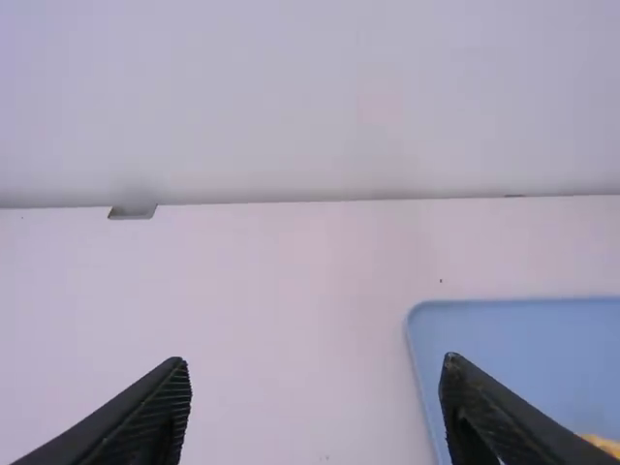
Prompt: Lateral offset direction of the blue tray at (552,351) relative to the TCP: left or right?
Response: right

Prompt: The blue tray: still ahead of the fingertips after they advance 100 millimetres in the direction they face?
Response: yep

